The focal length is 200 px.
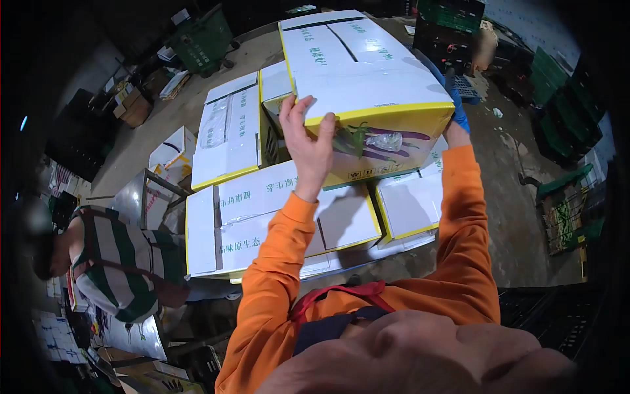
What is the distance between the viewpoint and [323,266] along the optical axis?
738mm

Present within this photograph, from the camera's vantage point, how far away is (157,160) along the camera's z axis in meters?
1.831

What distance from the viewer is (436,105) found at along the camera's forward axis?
0.261 metres

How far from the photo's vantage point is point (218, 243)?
531 mm

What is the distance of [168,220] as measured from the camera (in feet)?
5.022

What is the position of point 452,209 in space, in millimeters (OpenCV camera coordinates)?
(276, 6, 336)

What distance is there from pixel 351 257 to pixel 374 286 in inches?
15.23

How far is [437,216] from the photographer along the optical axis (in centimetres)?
46.9

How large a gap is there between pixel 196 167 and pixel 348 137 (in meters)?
0.584

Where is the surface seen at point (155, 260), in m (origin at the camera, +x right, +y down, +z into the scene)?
(-0.676, 0.233, 0.634)

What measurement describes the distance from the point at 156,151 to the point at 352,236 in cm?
241.8

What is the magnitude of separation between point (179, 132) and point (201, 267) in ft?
6.516

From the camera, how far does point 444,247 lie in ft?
1.089

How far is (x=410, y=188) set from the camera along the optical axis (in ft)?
1.641

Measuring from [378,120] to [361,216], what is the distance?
0.263 m

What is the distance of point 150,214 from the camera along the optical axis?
1.190 m

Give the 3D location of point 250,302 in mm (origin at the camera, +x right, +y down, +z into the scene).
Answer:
(-101, 152, 281)
